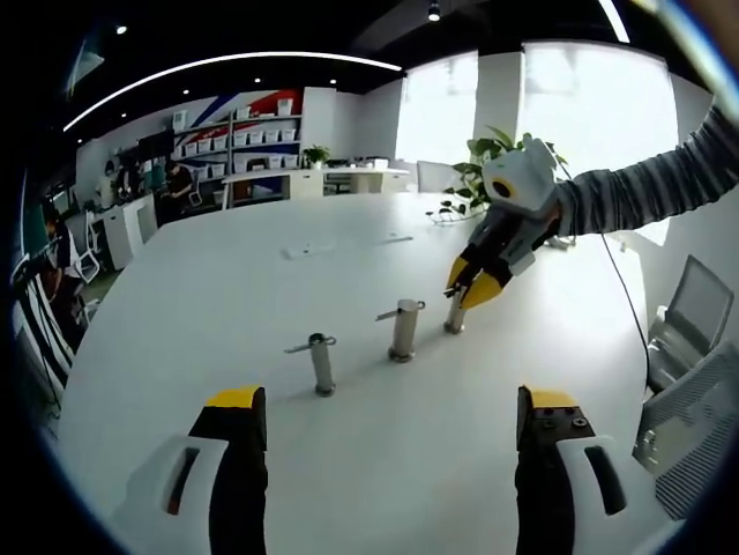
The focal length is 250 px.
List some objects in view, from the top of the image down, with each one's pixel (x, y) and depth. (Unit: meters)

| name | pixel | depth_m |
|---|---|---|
| white storage bin | [284, 106] | 3.721 |
| white storage bin | [255, 138] | 3.680 |
| white storage bin | [240, 138] | 3.510 |
| white storage bin | [203, 145] | 3.181 |
| green potted plant | [316, 155] | 2.837 |
| white storage bin | [275, 162] | 4.124 |
| white storage bin | [217, 170] | 3.538 |
| white office chair | [437, 177] | 1.648 |
| green potted plant | [470, 199] | 0.724 |

